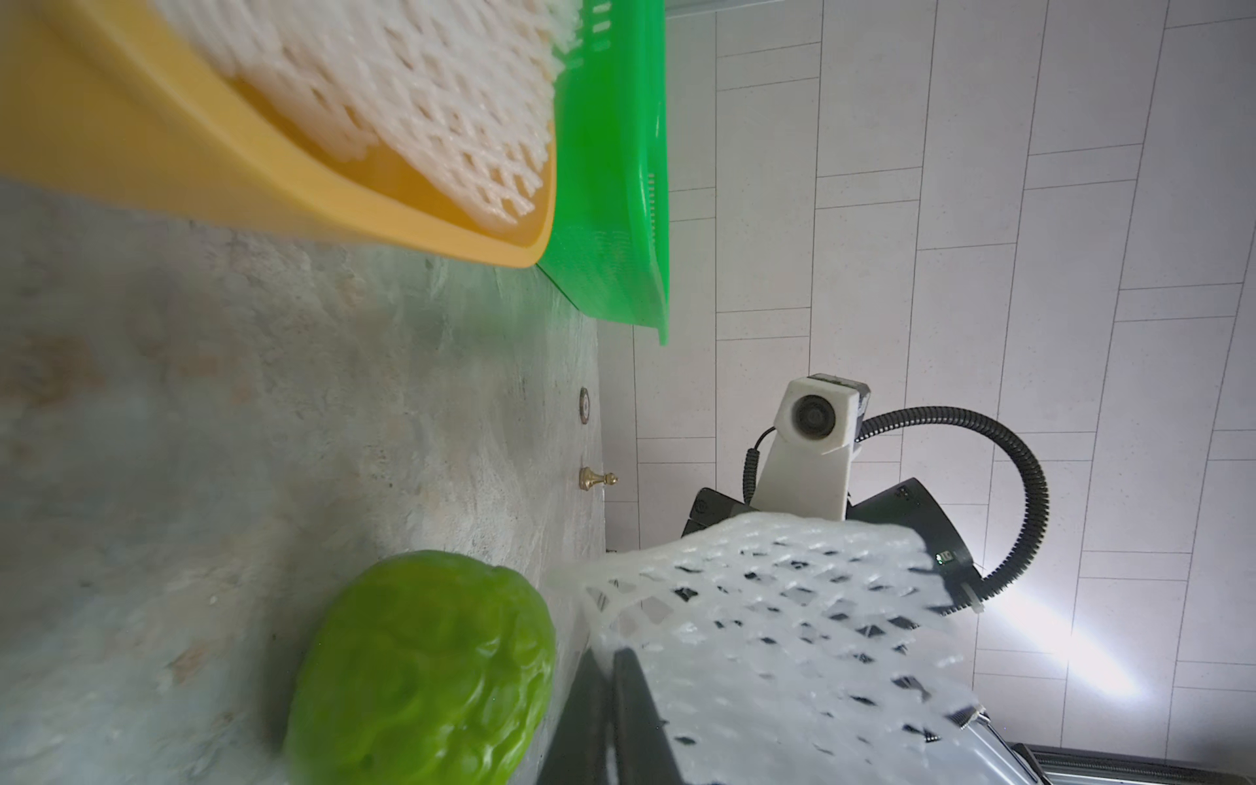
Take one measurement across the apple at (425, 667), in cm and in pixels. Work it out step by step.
Real size ≈ 6.7 cm
Opposite edges: (300, 667), (555, 667)
Apparent size = 555 − 300 = 255 px
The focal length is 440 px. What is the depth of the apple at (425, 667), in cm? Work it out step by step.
Depth = focal length × real size ÷ apparent size = 440 × 6.7 ÷ 255 = 11.6 cm
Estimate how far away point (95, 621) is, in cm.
8.1
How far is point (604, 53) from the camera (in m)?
0.169
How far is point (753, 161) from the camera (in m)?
0.582
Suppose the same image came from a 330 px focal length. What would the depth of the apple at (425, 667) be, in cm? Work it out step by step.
Depth = focal length × real size ÷ apparent size = 330 × 6.7 ÷ 255 = 8.7 cm
